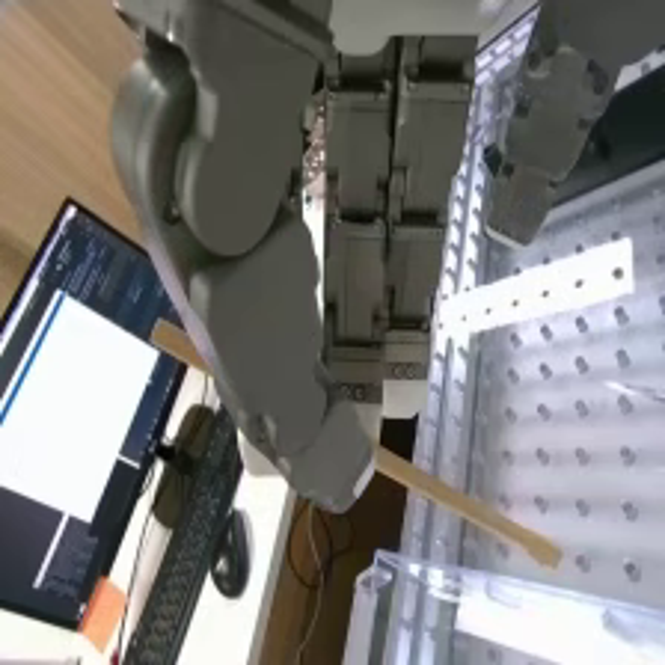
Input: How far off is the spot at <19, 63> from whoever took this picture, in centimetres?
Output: It's roughly 206.3 centimetres from the lens.
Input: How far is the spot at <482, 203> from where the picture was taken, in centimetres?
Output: It's about 42.8 centimetres away.
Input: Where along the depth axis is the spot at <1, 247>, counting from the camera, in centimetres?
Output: That's 208.6 centimetres.
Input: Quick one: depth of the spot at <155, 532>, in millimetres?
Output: I'd say 886 millimetres.
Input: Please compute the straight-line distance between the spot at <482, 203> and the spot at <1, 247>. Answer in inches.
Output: Estimated: 99.3 inches.
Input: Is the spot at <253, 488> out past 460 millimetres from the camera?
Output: Yep.
